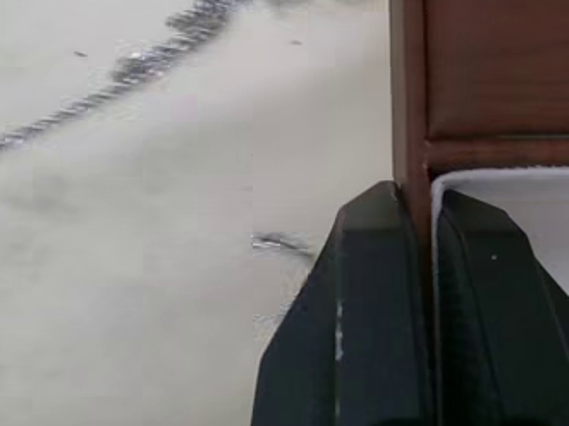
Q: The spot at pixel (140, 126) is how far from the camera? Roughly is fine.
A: 18 cm
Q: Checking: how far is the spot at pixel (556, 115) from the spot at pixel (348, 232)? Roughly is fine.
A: 3 cm
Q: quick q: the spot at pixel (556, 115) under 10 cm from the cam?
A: yes
